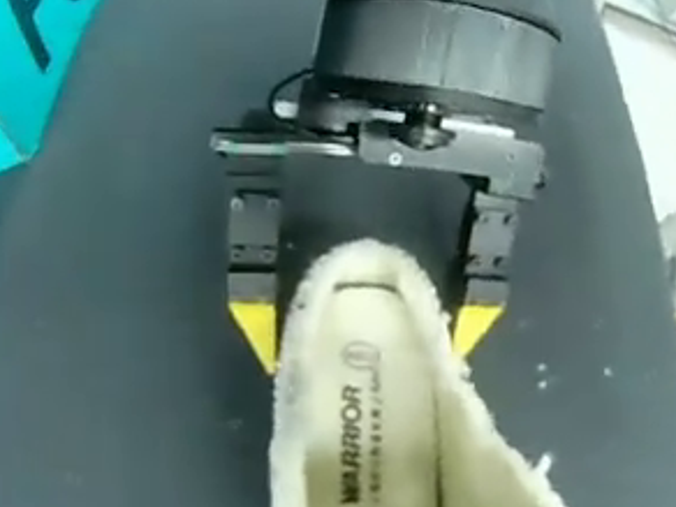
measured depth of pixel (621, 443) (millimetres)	234
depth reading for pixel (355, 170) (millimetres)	273
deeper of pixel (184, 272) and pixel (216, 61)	pixel (216, 61)
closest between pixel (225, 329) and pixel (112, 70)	pixel (225, 329)
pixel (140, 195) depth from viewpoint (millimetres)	257
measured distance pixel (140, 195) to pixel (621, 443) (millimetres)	310
